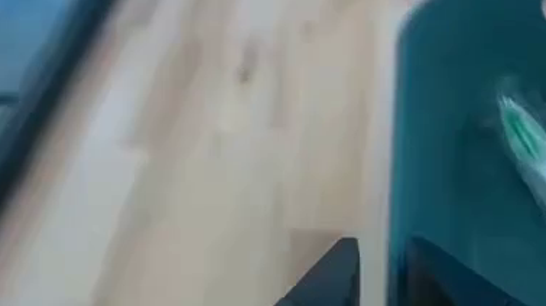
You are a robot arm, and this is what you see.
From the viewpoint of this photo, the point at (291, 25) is 30.7 centimetres away.
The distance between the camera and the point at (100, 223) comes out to 27.3 centimetres.
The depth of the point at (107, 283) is 24.7 centimetres.
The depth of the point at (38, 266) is 27.4 centimetres.
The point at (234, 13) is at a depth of 33.9 centimetres.
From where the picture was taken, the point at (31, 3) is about 274.6 centimetres away.
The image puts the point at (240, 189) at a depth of 24.6 centimetres.
